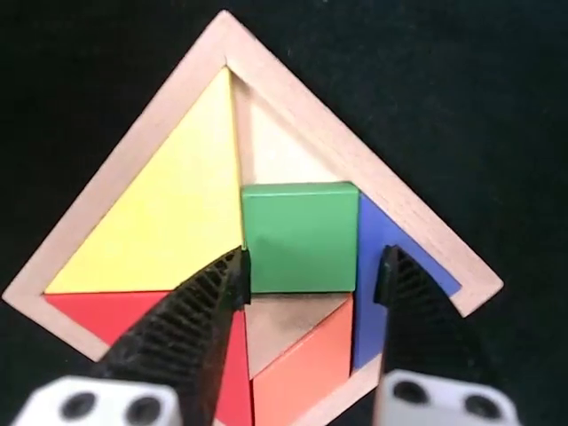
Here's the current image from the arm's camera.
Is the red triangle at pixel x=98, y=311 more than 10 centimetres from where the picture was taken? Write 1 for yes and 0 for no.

1

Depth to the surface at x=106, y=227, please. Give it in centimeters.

13.1 centimetres

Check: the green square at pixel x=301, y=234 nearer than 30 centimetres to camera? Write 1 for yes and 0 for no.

1

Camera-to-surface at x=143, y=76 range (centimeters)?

12.0 centimetres

